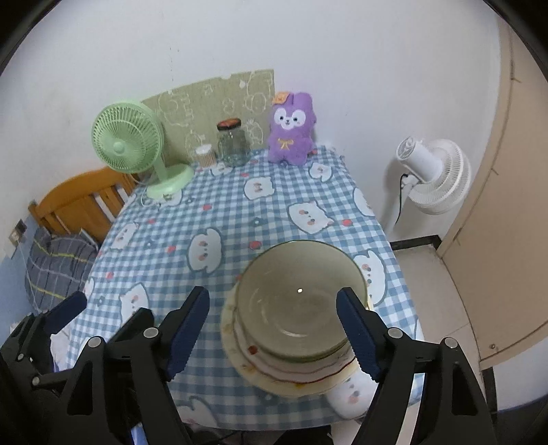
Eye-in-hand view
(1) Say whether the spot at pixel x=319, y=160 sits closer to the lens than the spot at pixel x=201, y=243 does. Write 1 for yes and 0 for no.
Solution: 0
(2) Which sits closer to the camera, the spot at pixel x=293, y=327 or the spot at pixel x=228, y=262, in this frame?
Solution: The spot at pixel x=293, y=327
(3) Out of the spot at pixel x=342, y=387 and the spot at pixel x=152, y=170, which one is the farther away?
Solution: The spot at pixel x=152, y=170
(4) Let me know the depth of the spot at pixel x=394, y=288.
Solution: ~29.8cm
